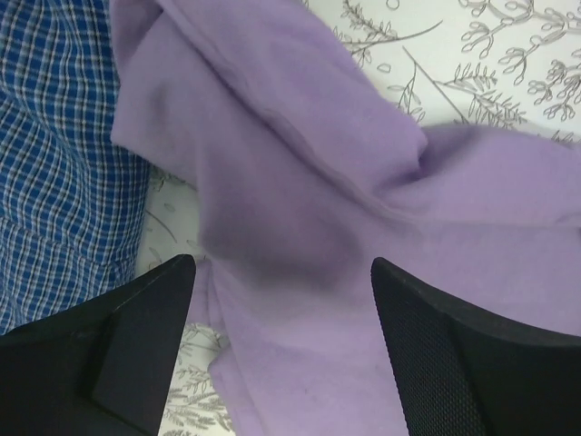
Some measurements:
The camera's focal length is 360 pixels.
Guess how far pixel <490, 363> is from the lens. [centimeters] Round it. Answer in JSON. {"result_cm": 6}
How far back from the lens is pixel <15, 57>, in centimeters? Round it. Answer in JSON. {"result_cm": 14}
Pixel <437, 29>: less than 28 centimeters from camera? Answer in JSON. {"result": true}
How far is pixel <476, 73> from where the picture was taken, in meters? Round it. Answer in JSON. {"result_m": 0.19}
